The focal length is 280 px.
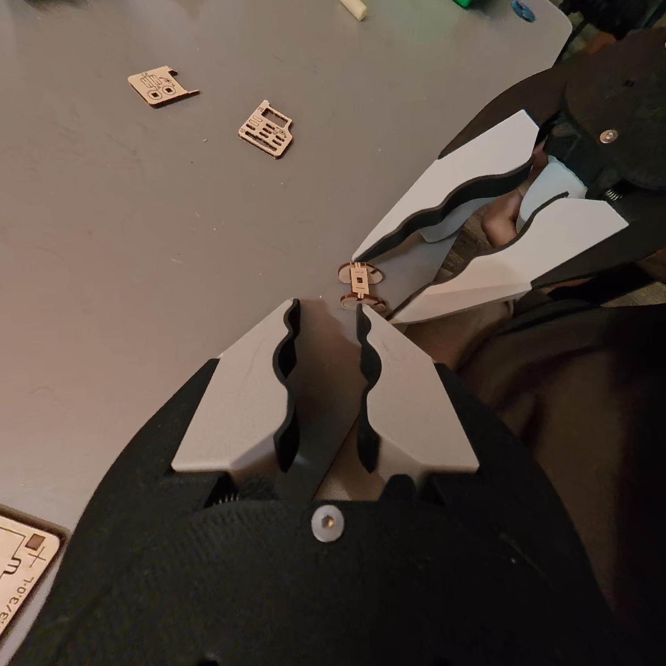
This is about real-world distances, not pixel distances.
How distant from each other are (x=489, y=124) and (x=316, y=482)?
0.621 ft

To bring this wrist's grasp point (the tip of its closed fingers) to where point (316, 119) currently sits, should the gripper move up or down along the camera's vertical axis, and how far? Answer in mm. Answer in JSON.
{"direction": "up", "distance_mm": 136}

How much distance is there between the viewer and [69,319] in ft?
0.41

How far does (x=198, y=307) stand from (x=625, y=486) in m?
0.23

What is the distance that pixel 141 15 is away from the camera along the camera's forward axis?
0.591 feet

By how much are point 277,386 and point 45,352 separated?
11.1cm

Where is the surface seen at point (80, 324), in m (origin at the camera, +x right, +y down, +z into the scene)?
(-0.113, -0.004, 0.125)

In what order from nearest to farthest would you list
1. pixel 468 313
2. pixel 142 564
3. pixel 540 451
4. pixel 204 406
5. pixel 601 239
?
pixel 142 564 → pixel 204 406 → pixel 601 239 → pixel 540 451 → pixel 468 313

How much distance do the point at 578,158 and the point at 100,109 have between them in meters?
0.25

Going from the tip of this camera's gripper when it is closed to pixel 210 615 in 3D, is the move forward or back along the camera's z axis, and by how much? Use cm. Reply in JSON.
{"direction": "back", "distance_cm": 11.2}

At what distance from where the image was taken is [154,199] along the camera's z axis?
5.90 inches

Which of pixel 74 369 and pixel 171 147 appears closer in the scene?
pixel 74 369

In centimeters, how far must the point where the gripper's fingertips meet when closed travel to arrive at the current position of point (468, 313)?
9.9

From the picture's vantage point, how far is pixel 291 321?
116mm

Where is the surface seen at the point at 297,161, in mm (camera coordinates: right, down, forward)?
(-23, -112, 183)

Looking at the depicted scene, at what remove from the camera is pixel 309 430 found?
0.14 metres

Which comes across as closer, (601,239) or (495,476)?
(495,476)

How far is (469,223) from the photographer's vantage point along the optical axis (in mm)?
212

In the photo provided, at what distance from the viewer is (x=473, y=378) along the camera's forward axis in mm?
186

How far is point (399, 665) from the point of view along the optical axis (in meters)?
0.04

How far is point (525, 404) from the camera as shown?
0.18 m

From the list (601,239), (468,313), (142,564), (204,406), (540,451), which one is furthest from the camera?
(468,313)

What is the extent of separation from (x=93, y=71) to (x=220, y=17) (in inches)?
4.00

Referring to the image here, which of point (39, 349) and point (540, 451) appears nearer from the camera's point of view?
point (39, 349)

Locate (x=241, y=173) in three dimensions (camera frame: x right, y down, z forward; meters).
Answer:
(-0.055, -0.096, 0.169)

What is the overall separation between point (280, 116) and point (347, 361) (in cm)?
17.0

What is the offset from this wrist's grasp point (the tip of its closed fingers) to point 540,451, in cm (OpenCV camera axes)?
(11.6, 8.1, 0.4)
